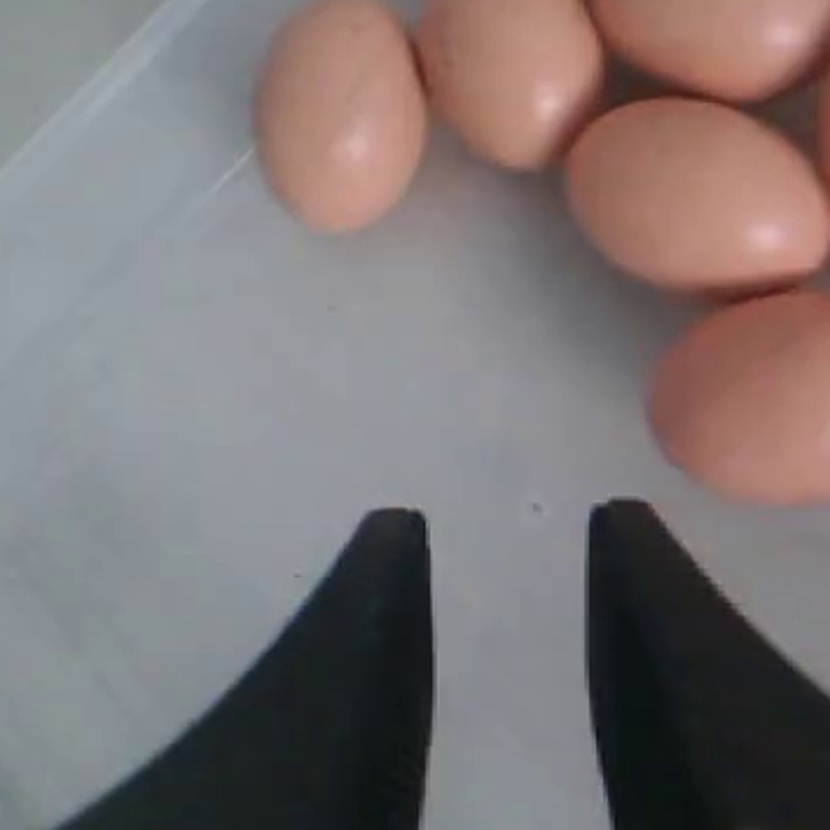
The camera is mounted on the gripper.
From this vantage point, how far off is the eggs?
about 234 mm
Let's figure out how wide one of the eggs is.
about 54 mm
